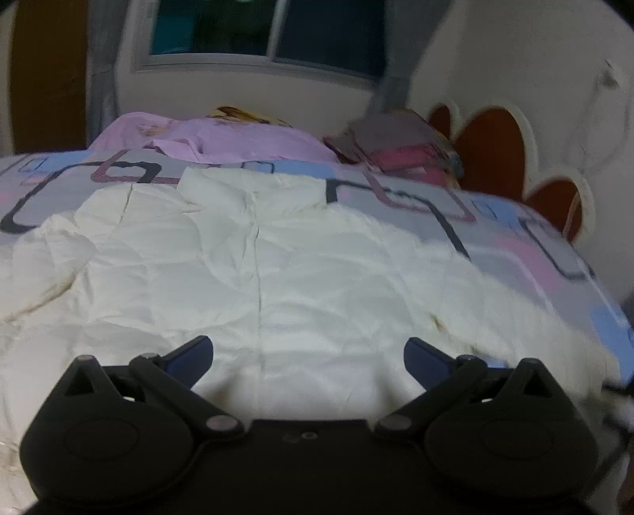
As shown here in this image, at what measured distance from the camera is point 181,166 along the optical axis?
51.5cm

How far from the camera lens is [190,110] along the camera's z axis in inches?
60.44

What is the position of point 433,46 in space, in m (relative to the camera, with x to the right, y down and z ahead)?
(0.802, -1.499, 1.416)

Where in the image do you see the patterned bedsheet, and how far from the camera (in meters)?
[535, 254], 0.551 meters

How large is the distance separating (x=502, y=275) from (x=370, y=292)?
0.312 metres

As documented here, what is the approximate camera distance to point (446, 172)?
4.391ft

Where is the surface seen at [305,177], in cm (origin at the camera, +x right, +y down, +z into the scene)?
(-1.1, -14.4, 43.6)

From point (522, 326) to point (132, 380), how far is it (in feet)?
1.378

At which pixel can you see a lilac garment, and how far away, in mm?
(237,138), 727 mm

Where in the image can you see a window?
(261, 32)

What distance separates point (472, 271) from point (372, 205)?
0.737ft

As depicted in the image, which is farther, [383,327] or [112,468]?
[383,327]

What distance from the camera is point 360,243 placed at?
37.7 centimetres

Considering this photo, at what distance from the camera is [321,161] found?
2.643ft

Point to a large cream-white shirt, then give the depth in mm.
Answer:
[254,269], 309 mm

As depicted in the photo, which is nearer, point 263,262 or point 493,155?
point 263,262

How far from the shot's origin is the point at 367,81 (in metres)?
1.627

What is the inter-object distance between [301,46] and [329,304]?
1.853 meters

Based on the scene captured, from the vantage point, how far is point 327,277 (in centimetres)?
31.6

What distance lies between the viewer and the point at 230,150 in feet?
2.176
